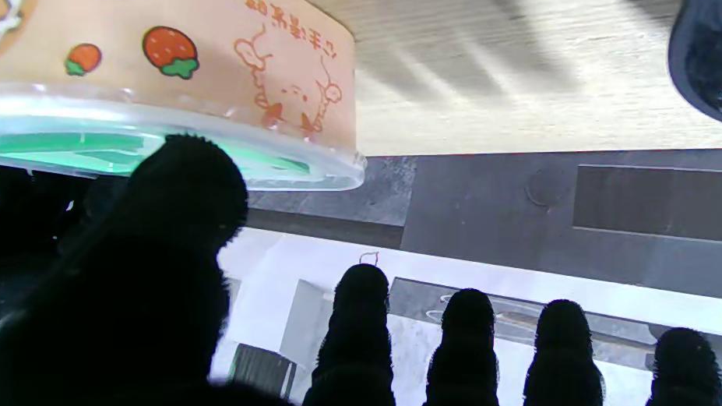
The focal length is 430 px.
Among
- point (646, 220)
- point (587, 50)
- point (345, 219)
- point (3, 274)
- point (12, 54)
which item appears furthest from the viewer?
point (345, 219)

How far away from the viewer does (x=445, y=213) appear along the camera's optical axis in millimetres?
423

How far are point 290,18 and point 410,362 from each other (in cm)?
37.3

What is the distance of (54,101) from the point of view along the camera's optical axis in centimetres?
10.4

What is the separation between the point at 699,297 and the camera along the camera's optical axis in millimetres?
300

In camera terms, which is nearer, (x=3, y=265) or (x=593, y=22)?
(x=593, y=22)

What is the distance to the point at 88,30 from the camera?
0.341ft

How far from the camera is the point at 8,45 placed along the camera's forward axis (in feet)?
0.36

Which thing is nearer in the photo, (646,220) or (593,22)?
(593,22)

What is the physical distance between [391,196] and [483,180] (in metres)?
0.10

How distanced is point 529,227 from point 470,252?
6.1 cm

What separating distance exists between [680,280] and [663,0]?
0.28 meters

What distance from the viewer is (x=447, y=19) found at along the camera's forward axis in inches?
5.73

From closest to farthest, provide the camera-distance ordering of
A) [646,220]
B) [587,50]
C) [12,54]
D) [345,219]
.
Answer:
[12,54], [587,50], [646,220], [345,219]

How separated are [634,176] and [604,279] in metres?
0.09

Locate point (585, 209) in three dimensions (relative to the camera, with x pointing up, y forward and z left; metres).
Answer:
(-0.006, 0.351, -0.197)

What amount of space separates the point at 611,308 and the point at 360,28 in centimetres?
30.9

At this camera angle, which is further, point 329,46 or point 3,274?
point 3,274

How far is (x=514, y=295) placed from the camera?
1.226ft

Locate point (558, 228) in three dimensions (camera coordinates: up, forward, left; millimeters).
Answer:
(-23, 362, -176)

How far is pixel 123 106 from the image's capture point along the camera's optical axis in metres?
0.10

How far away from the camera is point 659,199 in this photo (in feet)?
1.06

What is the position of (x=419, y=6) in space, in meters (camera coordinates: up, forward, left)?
(0.066, 0.139, -0.020)
